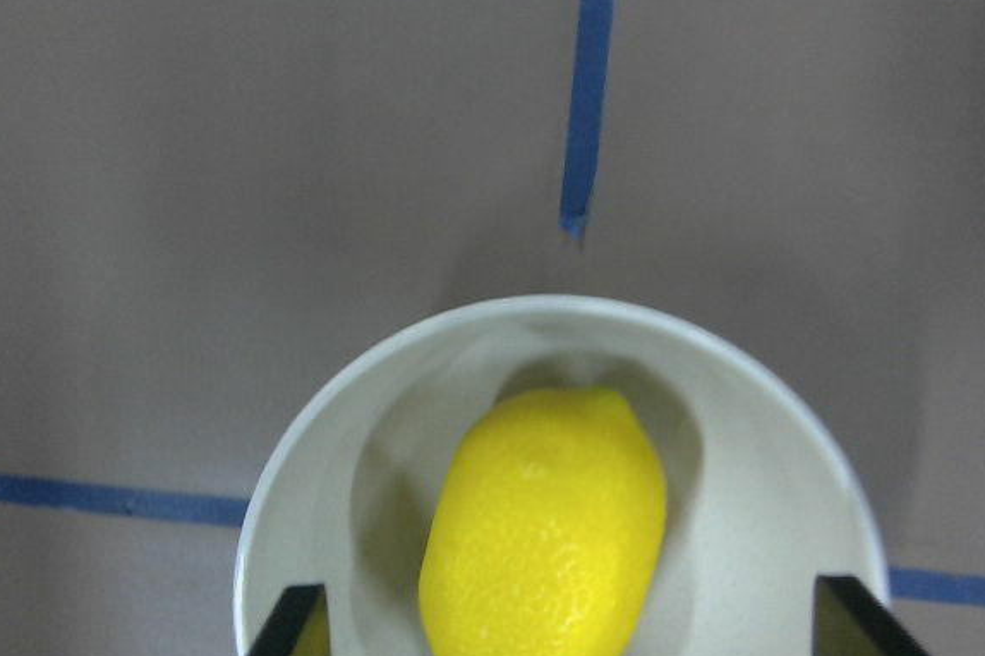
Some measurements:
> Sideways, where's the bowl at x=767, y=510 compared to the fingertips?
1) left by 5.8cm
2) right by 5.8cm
2)
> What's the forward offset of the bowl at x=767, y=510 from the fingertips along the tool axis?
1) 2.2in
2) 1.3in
1)
